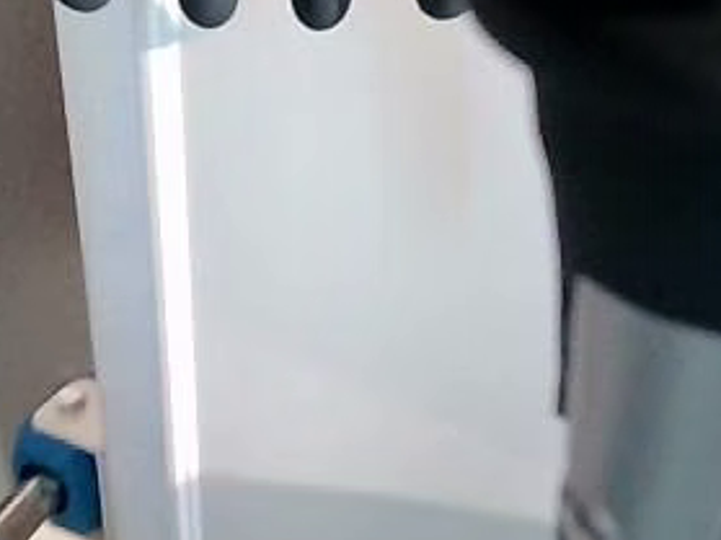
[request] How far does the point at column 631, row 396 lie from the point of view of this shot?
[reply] 6.8 centimetres
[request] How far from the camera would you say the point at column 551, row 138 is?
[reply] 6.3 centimetres
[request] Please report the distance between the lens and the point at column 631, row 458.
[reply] 7.1 centimetres
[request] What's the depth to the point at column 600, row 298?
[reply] 6.6 centimetres
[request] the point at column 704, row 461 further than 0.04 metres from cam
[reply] yes
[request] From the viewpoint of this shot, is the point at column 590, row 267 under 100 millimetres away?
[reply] yes
